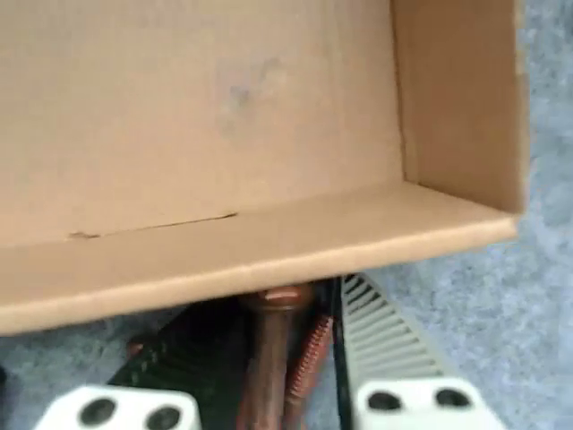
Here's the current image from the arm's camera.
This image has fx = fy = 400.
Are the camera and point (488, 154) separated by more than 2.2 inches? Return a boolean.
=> True
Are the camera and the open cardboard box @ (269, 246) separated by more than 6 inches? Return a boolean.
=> False
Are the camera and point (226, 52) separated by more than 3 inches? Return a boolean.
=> True
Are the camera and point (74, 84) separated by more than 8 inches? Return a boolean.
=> False
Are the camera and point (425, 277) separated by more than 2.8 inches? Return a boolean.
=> True
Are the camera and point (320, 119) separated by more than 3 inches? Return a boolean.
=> True
